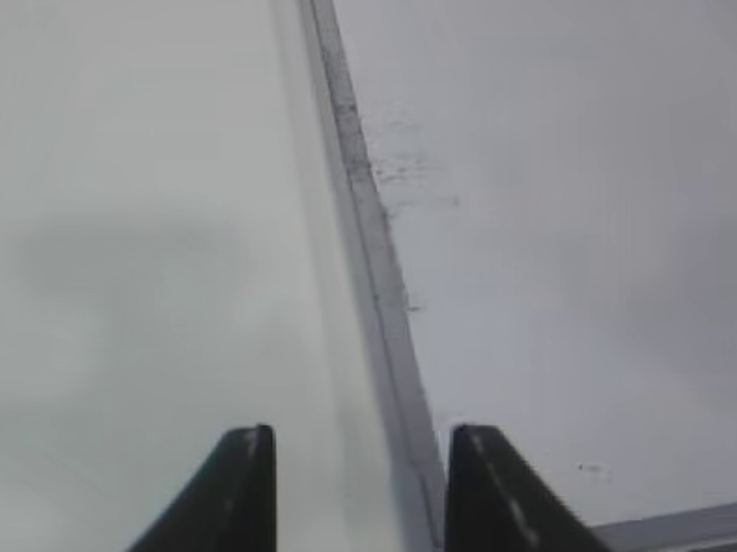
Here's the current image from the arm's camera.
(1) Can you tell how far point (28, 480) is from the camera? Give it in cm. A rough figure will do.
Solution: 33 cm
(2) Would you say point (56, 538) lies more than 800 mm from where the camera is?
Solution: nope
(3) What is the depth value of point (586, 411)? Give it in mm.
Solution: 328 mm
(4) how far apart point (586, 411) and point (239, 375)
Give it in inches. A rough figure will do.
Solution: 5 in
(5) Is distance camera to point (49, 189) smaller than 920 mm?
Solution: yep
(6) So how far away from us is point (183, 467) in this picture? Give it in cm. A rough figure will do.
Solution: 33 cm
